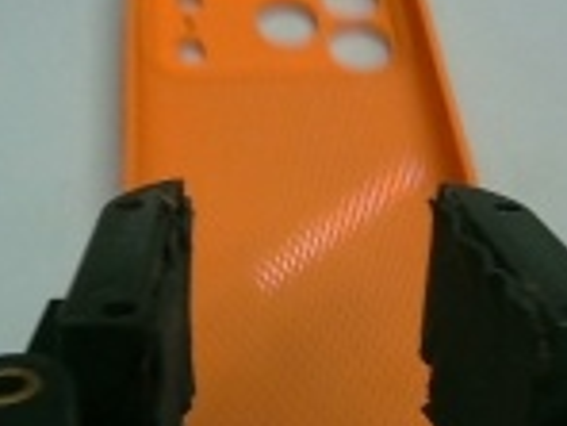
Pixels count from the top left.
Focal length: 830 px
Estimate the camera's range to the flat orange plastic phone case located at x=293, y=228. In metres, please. It's 0.182 metres away.
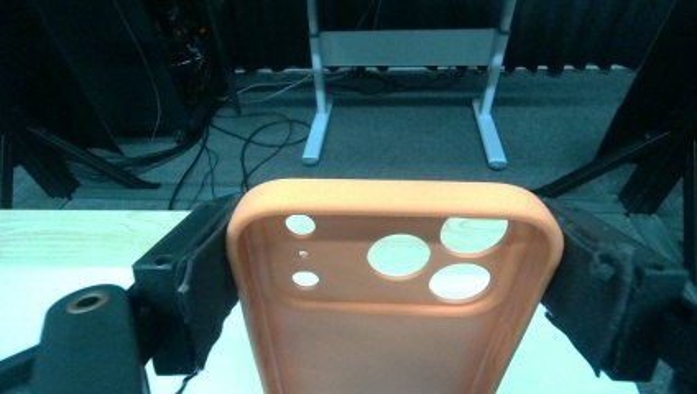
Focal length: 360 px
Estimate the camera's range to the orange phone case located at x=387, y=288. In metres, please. It's 0.092 metres away.
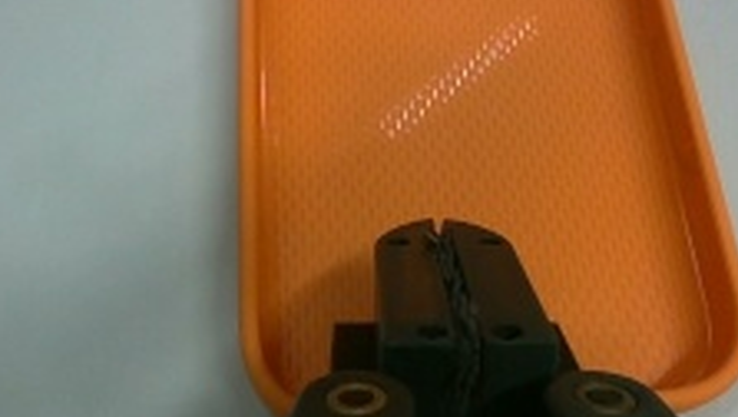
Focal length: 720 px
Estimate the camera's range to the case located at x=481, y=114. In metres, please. It's 0.120 metres away.
